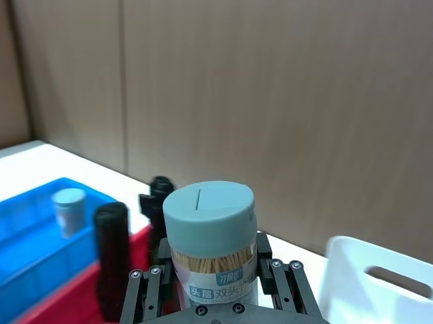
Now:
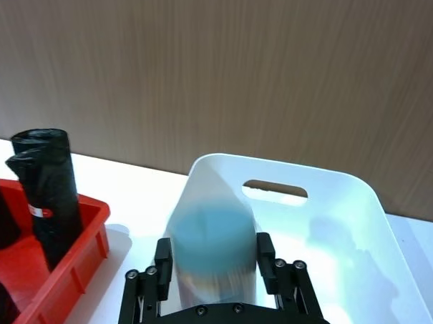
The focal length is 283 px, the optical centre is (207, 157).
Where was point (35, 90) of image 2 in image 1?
[189, 155]
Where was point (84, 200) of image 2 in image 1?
hidden
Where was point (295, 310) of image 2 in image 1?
on the gripper
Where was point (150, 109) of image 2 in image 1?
[281, 185]
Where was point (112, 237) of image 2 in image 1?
hidden
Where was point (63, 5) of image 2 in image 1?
[234, 102]
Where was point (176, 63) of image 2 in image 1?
[314, 155]
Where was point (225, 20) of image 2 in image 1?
[365, 131]
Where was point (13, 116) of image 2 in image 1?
[165, 170]
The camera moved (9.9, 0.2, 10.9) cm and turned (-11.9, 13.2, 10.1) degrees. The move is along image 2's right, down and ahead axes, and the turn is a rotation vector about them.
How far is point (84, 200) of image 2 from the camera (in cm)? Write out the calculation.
Same point in image 1: hidden, so can't triangulate
Estimated depth ~ 32.5 cm
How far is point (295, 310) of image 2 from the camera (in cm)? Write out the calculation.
Same point in image 1: it moves with the camera, so can't triangulate
Estimated depth ~ 11.9 cm
